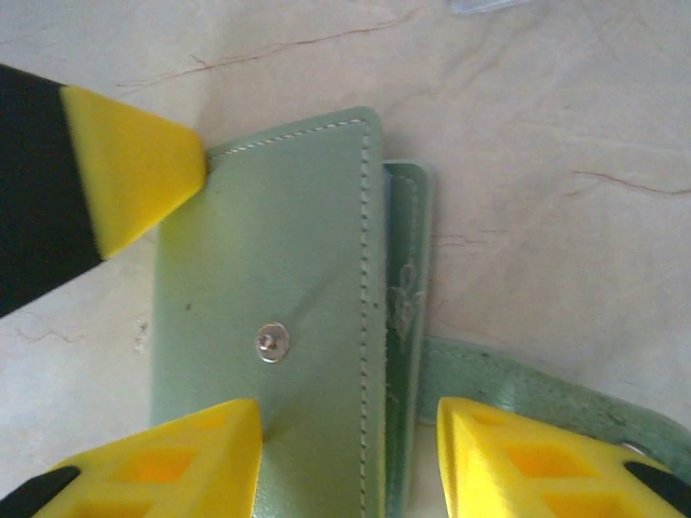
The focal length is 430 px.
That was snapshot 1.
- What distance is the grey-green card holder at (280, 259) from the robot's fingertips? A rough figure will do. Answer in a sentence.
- It's 4 centimeters.
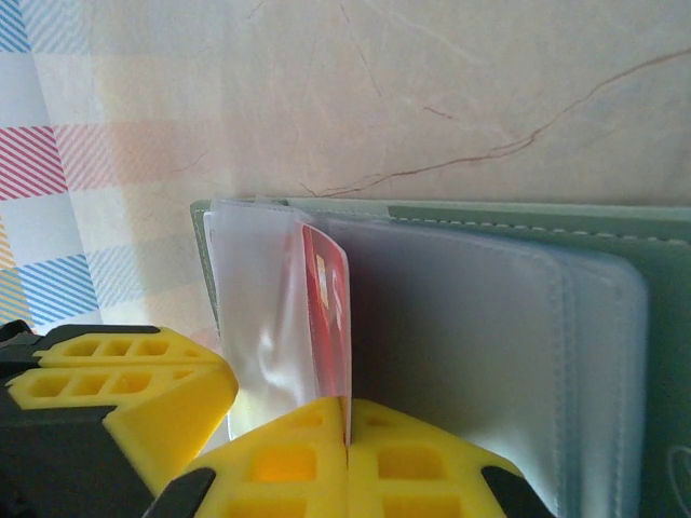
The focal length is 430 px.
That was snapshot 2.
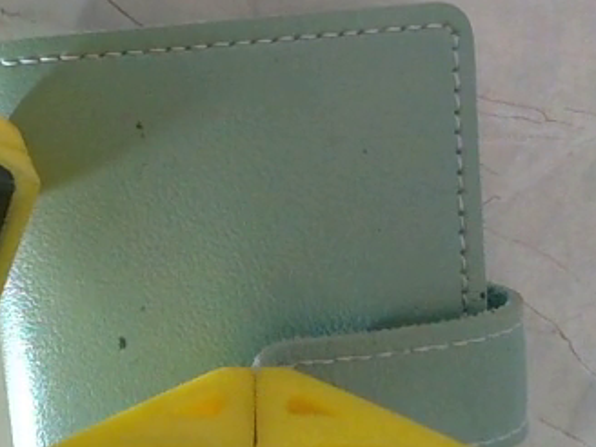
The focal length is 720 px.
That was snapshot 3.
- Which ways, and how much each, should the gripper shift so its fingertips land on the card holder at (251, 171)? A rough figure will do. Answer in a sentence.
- Move the gripper 0 centimeters left, 2 centimeters up and 2 centimeters forward.
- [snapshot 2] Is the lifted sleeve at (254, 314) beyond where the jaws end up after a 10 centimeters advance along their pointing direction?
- no
